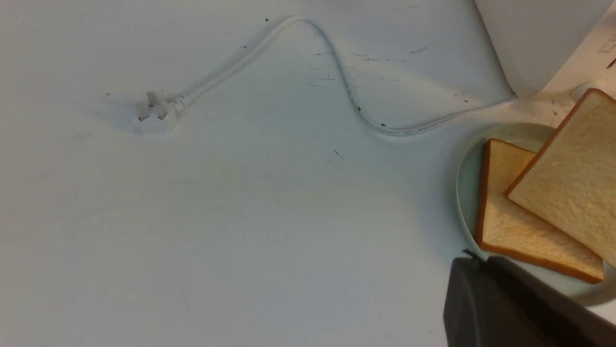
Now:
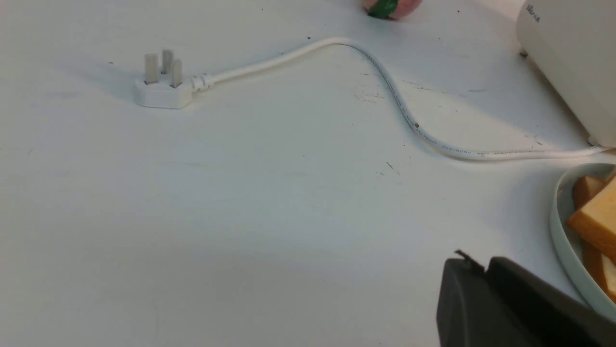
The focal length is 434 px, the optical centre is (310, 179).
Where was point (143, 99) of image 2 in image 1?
[141, 131]
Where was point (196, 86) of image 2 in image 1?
[178, 109]
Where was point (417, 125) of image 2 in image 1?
[359, 108]
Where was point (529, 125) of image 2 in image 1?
[460, 81]
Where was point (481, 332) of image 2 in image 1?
on the gripper
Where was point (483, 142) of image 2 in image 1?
[416, 111]
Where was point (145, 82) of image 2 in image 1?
[139, 118]
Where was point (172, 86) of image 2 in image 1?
[160, 117]
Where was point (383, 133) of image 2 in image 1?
[331, 120]
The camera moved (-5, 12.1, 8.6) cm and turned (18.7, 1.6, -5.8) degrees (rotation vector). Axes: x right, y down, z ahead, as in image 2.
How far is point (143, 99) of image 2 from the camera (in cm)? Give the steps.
In image 1: (141, 131)
Lens distortion: small
Without the rotation = (141, 131) rotated by (-18.7, -1.6, 5.8) degrees = (123, 256)
Shift in y = 256 − 99 = 157 px
Pixels from centre = 256 − 179 = 77 px
Depth = (focal length × move down − pixels from centre × move ahead) / shift = (434 × 12.1 − 77 × 8.6) / 157 = (5251.4 − 662.2) / 157 = 4589.2 / 157 = 29.2 cm
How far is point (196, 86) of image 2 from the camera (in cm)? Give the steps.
In image 1: (178, 109)
Lens distortion: small
Without the rotation = (178, 109) rotated by (-18.7, -1.6, 5.8) degrees = (166, 238)
Shift in y = 238 − 86 = 152 px
Pixels from centre = 238 − 179 = 59 px
Depth = (focal length × move down − pixels from centre × move ahead) / shift = (434 × 12.1 − 59 × 8.6) / 152 = (5251.4 − 507.4) / 152 = 4744 / 152 = 31.2 cm
